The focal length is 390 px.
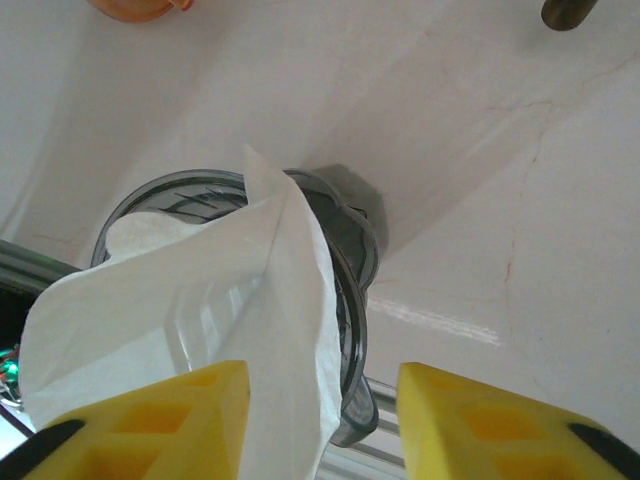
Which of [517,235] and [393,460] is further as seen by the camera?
[393,460]

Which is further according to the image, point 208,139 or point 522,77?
point 208,139

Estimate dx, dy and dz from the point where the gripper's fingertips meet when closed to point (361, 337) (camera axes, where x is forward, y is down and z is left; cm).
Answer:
(3.3, -0.2, -1.3)

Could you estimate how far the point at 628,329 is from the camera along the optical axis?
0.856 ft

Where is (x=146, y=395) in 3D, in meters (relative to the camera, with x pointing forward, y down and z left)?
(0.072, 0.029, 0.032)

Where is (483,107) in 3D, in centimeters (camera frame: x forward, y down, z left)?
(25.3, -8.6, -10.7)

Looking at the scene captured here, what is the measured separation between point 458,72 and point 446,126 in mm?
34

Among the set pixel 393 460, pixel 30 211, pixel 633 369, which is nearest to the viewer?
pixel 633 369

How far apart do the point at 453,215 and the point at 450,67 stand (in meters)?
0.097

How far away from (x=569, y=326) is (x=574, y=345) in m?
0.015

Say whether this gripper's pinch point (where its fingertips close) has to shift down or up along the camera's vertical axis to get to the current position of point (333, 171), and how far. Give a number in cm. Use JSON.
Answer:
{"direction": "up", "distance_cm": 8.3}

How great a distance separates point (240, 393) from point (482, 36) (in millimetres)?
256

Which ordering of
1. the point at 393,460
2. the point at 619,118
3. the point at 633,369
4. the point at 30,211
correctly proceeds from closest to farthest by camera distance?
the point at 619,118
the point at 633,369
the point at 393,460
the point at 30,211

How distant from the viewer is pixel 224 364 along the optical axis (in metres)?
0.087

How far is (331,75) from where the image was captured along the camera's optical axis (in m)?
0.272

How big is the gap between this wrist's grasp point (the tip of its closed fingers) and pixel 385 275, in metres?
0.206

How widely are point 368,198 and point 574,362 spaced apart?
0.186m

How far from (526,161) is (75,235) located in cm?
37.6

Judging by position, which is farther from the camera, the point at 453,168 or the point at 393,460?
the point at 393,460

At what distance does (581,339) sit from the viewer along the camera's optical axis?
0.885ft

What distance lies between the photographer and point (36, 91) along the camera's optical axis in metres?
0.333

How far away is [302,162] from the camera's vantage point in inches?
11.44

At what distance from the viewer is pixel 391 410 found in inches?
12.58

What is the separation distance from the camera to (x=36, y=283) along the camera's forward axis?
1.251 ft

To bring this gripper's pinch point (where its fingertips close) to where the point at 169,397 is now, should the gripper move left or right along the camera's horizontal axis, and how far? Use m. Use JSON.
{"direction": "left", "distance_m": 0.029}

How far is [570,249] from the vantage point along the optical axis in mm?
259

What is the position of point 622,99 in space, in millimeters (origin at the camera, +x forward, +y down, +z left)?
(234, -84, -183)
